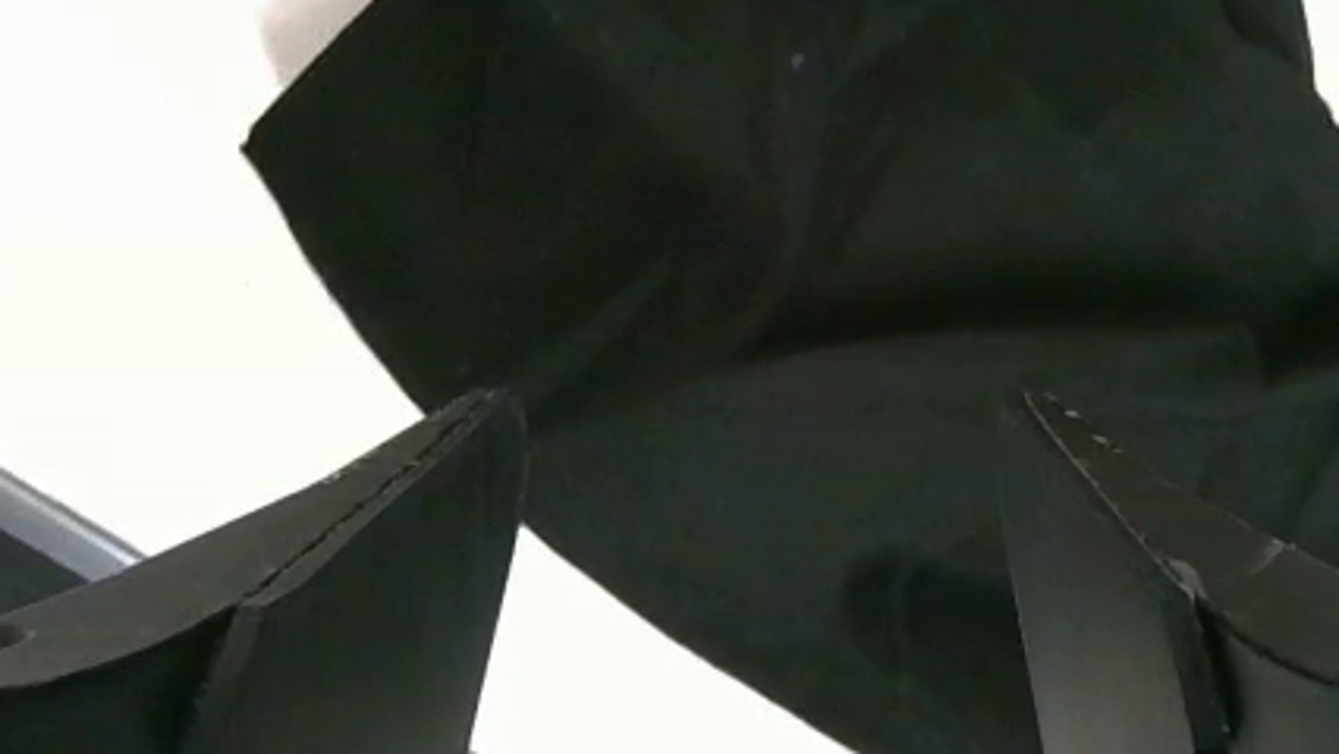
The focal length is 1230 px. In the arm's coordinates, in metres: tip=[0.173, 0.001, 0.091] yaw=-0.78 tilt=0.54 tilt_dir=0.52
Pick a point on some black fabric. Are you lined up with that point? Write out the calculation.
Black fabric: at (850, 86)
Spot straight below the gripper: (721, 209)
Error right in the image ≈ 0.024 m
Error up in the image ≈ 0.022 m
Image right, in the arm's axes = (cos(yaw), sin(yaw)) = (cos(-0.78), sin(-0.78)) = (0.711, -0.703)
Image up, in the arm's axes = (-sin(yaw), cos(yaw)) = (0.703, 0.711)
Move = error right × image right + error up × image up = 0.024 × (0.711, -0.703) + 0.022 × (0.703, 0.711) = (0.033, -0.001) m
Target = tip + move = (0.173, 0.001) + (0.033, -0.001) = (0.206, 0.000) m
Distance to move = √(0.033² + (-0.001)²) = 0.033 m
Lined up (within 0.02 m)? 0.033 ≥ 0.02, so no
